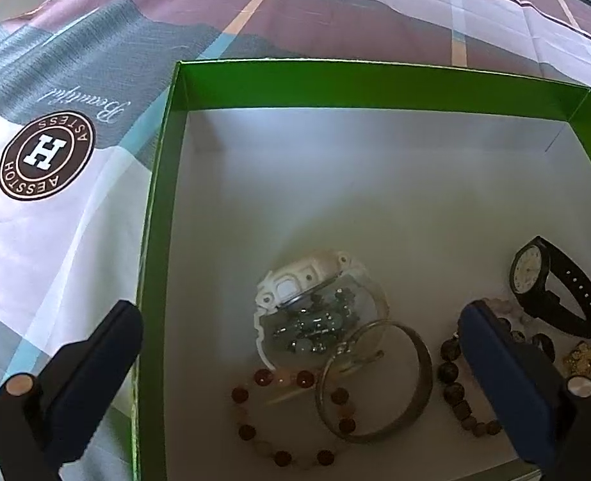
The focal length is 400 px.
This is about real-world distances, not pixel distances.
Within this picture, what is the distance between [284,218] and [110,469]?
0.542ft

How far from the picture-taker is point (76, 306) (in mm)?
182

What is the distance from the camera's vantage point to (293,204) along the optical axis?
0.23 meters

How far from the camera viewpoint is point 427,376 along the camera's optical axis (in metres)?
0.19

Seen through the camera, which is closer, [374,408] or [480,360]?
[480,360]

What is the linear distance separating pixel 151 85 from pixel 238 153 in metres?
0.10

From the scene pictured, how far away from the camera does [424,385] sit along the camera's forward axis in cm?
18.4

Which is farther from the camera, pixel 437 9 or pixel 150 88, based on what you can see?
pixel 437 9

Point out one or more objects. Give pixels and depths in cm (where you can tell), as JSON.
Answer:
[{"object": "shallow green box", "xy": [159, 195], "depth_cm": 15.1}, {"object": "red bead bracelet", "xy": [277, 417]}, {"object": "black watch", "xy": [559, 292]}, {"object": "white watch", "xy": [299, 282], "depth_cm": 16.6}, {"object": "metal bangle", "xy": [380, 388]}]

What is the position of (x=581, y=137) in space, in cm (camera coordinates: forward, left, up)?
(22.3, -20.6, 6.7)

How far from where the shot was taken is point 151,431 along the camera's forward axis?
0.391 ft

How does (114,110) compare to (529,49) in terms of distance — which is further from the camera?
(529,49)

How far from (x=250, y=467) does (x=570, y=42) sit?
554 mm

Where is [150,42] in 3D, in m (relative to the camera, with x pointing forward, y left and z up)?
(0.295, 0.127, 0.169)

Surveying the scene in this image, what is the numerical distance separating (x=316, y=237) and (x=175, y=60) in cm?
19.0

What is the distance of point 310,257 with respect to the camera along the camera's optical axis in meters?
0.17

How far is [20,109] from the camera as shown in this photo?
249 millimetres

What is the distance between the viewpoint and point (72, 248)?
0.20 m
